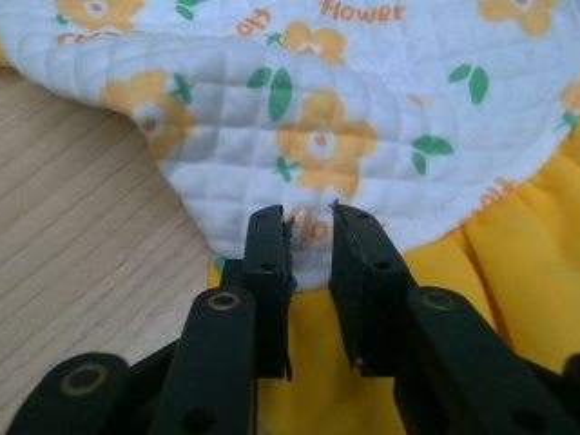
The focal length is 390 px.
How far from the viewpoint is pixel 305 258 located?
9.6 centimetres

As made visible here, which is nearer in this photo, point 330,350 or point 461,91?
point 330,350

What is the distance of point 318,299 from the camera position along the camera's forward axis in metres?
0.094

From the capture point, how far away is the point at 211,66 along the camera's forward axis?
105mm

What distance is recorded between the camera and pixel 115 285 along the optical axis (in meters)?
0.113

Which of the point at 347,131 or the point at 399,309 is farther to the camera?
the point at 347,131

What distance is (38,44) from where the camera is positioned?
12.0 centimetres

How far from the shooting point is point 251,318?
0.212 ft

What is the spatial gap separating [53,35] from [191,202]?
0.079m

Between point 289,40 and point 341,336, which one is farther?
point 289,40

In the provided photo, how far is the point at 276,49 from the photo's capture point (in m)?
0.110

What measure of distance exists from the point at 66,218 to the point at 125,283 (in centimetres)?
3.0

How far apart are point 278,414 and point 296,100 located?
8.1 centimetres

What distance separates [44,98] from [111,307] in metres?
0.083

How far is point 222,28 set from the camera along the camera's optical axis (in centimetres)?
13.8

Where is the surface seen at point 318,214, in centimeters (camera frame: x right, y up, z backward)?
(0.7, 0.1, -9.7)

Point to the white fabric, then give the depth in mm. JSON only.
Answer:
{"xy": [310, 225], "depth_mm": 97}

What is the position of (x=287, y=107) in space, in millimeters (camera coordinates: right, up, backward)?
(-1, 31, -112)

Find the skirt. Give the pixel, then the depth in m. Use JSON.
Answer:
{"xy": [571, 263], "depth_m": 0.113}
